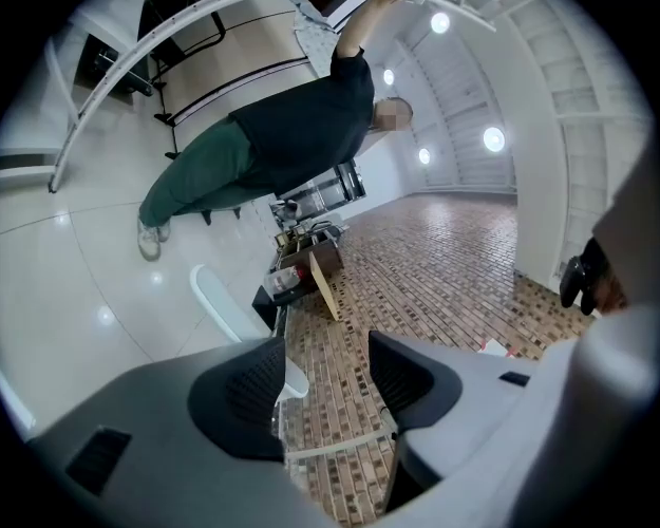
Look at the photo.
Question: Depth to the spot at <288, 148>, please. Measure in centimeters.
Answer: ~52.1 cm

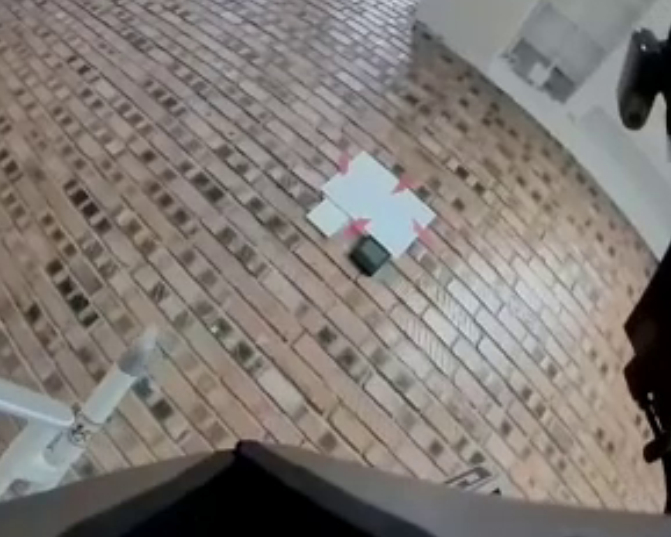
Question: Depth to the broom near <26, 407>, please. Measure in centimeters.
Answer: ~16.3 cm

